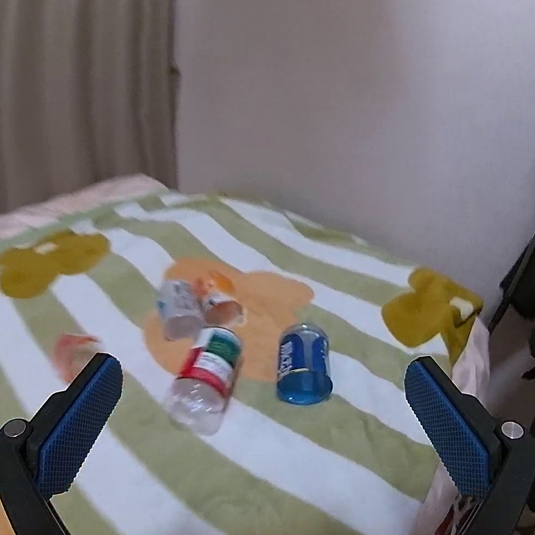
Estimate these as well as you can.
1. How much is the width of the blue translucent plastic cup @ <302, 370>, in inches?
around 2.6 inches
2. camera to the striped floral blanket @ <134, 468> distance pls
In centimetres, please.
around 32.4 centimetres
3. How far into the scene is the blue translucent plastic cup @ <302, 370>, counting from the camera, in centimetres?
around 40.2 centimetres
